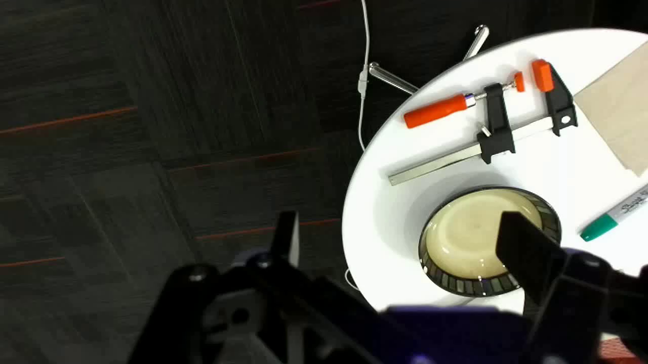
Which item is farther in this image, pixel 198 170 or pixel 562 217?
pixel 198 170

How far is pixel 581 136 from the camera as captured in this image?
1.669ft

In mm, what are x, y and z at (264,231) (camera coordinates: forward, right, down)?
(1570, -267, 202)

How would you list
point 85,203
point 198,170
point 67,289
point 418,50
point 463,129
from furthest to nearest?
point 67,289
point 85,203
point 198,170
point 418,50
point 463,129

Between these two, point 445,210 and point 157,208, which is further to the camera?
point 157,208

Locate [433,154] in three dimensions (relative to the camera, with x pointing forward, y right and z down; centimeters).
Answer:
(53.4, 15.3, -4.1)

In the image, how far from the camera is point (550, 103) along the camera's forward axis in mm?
475

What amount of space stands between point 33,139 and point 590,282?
1776mm

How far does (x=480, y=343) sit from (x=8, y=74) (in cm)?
171.1

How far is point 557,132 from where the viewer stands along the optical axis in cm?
49.0

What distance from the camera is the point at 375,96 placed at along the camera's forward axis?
1267 millimetres

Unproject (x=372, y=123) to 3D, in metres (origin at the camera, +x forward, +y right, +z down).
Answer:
(1.311, 0.160, -0.214)

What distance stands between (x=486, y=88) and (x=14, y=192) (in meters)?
1.839

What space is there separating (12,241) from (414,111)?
196.7 cm

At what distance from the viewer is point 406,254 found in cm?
62.7

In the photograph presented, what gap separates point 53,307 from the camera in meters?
1.878

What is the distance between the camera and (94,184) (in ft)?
4.914

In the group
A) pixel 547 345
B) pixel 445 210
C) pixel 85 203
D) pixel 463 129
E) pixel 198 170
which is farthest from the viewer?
pixel 85 203

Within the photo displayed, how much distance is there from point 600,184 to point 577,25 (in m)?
0.840

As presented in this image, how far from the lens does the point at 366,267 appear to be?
25.39 inches

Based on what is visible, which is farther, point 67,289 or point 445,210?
point 67,289

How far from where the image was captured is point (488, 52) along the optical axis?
1.550ft

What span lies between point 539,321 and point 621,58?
53.1cm
